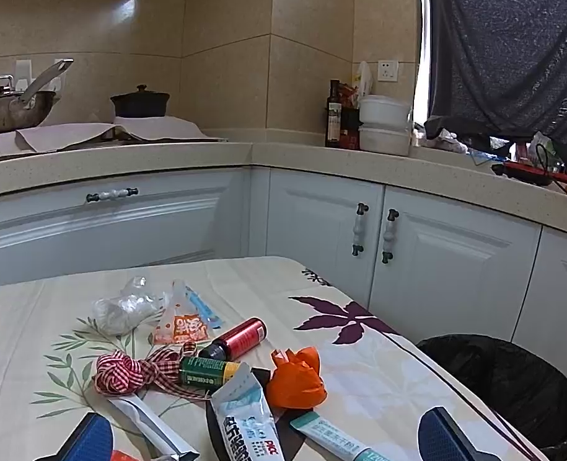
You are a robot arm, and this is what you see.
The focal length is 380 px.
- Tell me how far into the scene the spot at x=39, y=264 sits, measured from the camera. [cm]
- 66.3 cm
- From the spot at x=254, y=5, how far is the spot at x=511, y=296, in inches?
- 44.0 in
